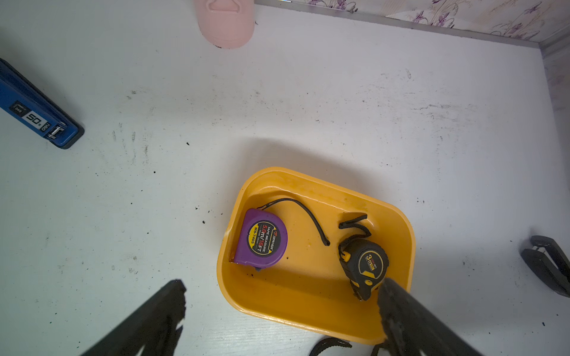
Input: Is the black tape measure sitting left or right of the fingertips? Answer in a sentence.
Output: In this image, the black tape measure sits on the gripper's right.
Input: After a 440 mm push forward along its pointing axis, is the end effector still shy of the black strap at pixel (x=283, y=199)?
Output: no
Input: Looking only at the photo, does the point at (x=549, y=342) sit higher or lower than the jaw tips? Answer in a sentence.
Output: In the photo, the point at (x=549, y=342) appears lower than the jaw tips.
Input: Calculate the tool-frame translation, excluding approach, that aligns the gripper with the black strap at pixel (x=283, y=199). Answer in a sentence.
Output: To line the gripper up with the black strap at pixel (x=283, y=199) in its own frame, it should move 4 mm to the right and 79 mm down.
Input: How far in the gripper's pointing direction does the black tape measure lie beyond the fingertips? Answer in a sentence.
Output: Projected onto the approach axis, the distance from the fingertips to the black tape measure comes to 140 mm.
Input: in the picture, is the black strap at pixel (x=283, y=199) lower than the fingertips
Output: No.
